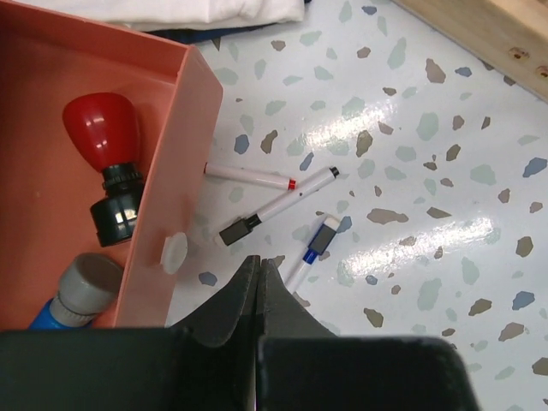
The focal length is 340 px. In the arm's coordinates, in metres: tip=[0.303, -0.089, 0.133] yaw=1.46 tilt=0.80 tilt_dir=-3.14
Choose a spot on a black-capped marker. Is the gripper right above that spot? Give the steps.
Black-capped marker: at (278, 205)
Going straight down, the gripper lands at: (285, 230)
Error right in the picture ≈ -0.005 m
Error up in the picture ≈ 0.021 m
Picture right, in the arm's axes = (cos(yaw), sin(yaw)) = (cos(1.46), sin(1.46)) = (0.111, 0.994)
Picture up, in the arm's axes = (-sin(yaw), cos(yaw)) = (-0.994, 0.111)
Move = error right × picture right + error up × picture up = -0.005 × (0.111, 0.994) + 0.021 × (-0.994, 0.111) = (-0.021, -0.003) m
Target = tip + move = (0.303, -0.089) + (-0.021, -0.003) = (0.282, -0.092) m
Length of the move = √((-0.021)² + (-0.003)²) = 0.021 m
Lined up (within 0.02 m)? 0.021 ≥ 0.02, so no
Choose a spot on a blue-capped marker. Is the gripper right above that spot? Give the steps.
Blue-capped marker: at (312, 248)
Going straight down, the gripper lands at: (285, 230)
Error right in the picture ≈ 0.023 m
Error up in the picture ≈ -0.013 m
Picture right, in the arm's axes = (cos(yaw), sin(yaw)) = (cos(1.46), sin(1.46)) = (0.111, 0.994)
Picture up, in the arm's axes = (-sin(yaw), cos(yaw)) = (-0.994, 0.111)
Move = error right × picture right + error up × picture up = 0.023 × (0.111, 0.994) + (-0.013) × (-0.994, 0.111) = (0.015, 0.021) m
Target = tip + move = (0.303, -0.089) + (0.015, 0.021) = (0.318, -0.068) m
Length of the move = √(0.015² + 0.021²) = 0.026 m
Lined up (within 0.02 m)? 0.026 ≥ 0.02, so no
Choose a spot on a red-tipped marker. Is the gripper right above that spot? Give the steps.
Red-tipped marker: at (248, 176)
Going straight down, the gripper lands at: (285, 230)
Error right in the picture ≈ -0.029 m
Error up in the picture ≈ 0.043 m
Picture right, in the arm's axes = (cos(yaw), sin(yaw)) = (cos(1.46), sin(1.46)) = (0.111, 0.994)
Picture up, in the arm's axes = (-sin(yaw), cos(yaw)) = (-0.994, 0.111)
Move = error right × picture right + error up × picture up = -0.029 × (0.111, 0.994) + 0.043 × (-0.994, 0.111) = (-0.046, -0.024) m
Target = tip + move = (0.303, -0.089) + (-0.046, -0.024) = (0.257, -0.113) m
Length of the move = √((-0.046)² + (-0.024)²) = 0.052 m
Lined up (within 0.02 m)? 0.052 ≥ 0.02, so no
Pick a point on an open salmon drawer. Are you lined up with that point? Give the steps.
Open salmon drawer: at (193, 128)
Going straight down, the gripper lands at: (285, 230)
Error right in the picture ≈ -0.034 m
Error up in the picture ≈ 0.062 m
Picture right, in the arm's axes = (cos(yaw), sin(yaw)) = (cos(1.46), sin(1.46)) = (0.111, 0.994)
Picture up, in the arm's axes = (-sin(yaw), cos(yaw)) = (-0.994, 0.111)
Move = error right × picture right + error up × picture up = -0.034 × (0.111, 0.994) + 0.062 × (-0.994, 0.111) = (-0.065, -0.027) m
Target = tip + move = (0.303, -0.089) + (-0.065, -0.027) = (0.238, -0.116) m
Length of the move = √((-0.065)² + (-0.027)²) = 0.070 m
Lined up (within 0.02 m)? 0.070 ≥ 0.02, so no
